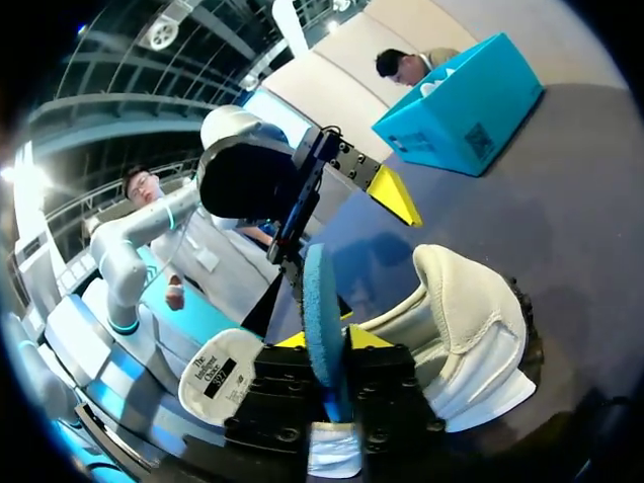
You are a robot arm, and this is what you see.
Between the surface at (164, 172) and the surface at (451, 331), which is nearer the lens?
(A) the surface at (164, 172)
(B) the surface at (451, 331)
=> B
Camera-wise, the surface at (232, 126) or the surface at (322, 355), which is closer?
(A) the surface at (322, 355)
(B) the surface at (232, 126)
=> A
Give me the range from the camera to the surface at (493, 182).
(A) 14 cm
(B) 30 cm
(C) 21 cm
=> C
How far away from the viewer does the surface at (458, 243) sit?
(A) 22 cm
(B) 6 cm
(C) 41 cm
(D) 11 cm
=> A
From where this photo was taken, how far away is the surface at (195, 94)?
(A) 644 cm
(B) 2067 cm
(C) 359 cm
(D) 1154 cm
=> C
